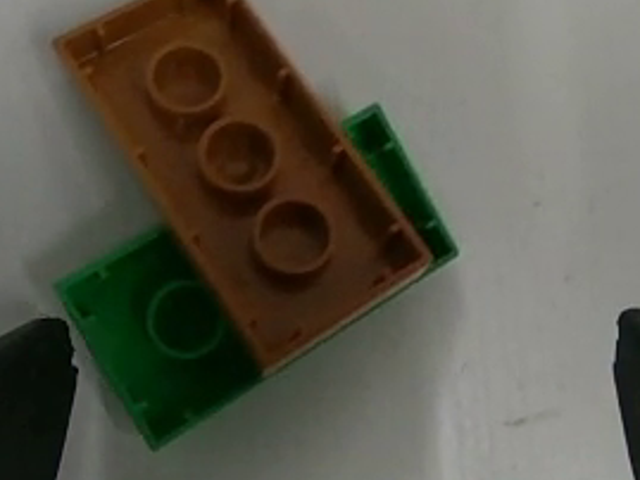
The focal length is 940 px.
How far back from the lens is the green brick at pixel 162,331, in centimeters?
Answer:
Approx. 15.4 centimeters.
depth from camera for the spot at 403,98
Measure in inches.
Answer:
Approx. 7.1 inches.
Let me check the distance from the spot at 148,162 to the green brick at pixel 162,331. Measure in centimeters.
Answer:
Approx. 2.7 centimeters.
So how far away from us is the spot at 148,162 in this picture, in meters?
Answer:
Approx. 0.149 meters.
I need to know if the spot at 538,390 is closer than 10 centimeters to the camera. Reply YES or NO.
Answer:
NO.
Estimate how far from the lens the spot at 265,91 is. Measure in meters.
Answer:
Approx. 0.155 meters.
